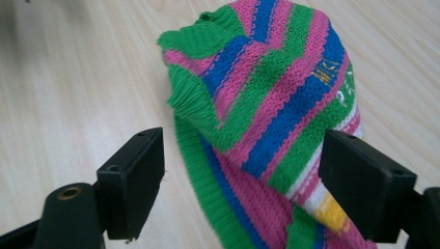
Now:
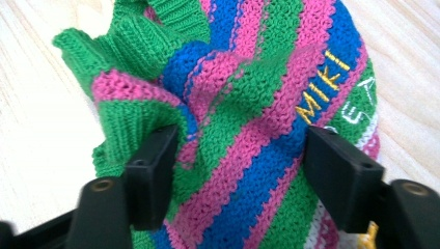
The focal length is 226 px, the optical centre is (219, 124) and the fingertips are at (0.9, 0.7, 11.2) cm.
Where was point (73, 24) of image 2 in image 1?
[174, 28]
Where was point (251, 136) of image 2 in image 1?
[276, 96]
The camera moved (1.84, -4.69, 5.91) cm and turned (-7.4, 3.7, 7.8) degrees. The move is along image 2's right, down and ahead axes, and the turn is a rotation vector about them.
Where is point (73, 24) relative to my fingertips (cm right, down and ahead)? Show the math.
Same point in image 1: (174, 28)
Lens distortion: small
With the camera's turn undone = (174, 28) rotated by (7.4, -3.7, -7.8) degrees = (139, -2)
Shift in x = 139 − 73 = 66 px
Pixels from centre = 139 − 219 = -80 px
Depth = (focal length × move right − pixels from centre × move ahead) / shift = (226 × 1.84 − (-80) × 5.91) / 66 = (415.84 − (-472.8)) / 66 = 888.64 / 66 = 13.5 cm
Right of the camera = (x − centre x) × depth / focal length = (73 − 219) × 13.5 / 226 = -8.7 cm
Down from the camera = (y − centre y) × depth / focal length = (24 − 124) × 13.5 / 226 = -6.0 cm
From the fingertips = (right, down, depth) − fingertips = (-8.7, -6.0, 13.5) − (0.9, 0.7, 11.2) = (-9.6, -6.7, 2.3) cm
If I closed now, would that point be between the fingertips? no
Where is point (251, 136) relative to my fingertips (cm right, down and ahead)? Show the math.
Same point in image 1: (276, 96)
Lens distortion: small
With the camera's turn undone = (276, 96) rotated by (7.4, -3.7, -7.8) degrees = (256, 60)
Shift in y = 60 − 136 = -76 px
Pixels from centre = 60 − 124 = -64 px
Depth = (focal length × move down − pixels from centre × move ahead) / shift = (226 × (-4.69) − (-64) × 5.91) / (-76) = (-1059.94 − (-378.24)) / (-76) = -681.7 / (-76) = 9.0 cm
Right of the camera = (x − centre x) × depth / focal length = (251 − 219) × 9.0 / 226 = 1.3 cm
Down from the camera = (y − centre y) × depth / focal length = (136 − 124) × 9.0 / 226 = 0.5 cm
From the fingertips = (right, down, depth) − fingertips = (1.3, 0.5, 9.0) − (0.9, 0.7, 11.2) = (0.4, -0.2, -2.2) cm
If I closed now, would that point be between the fingertips? yes
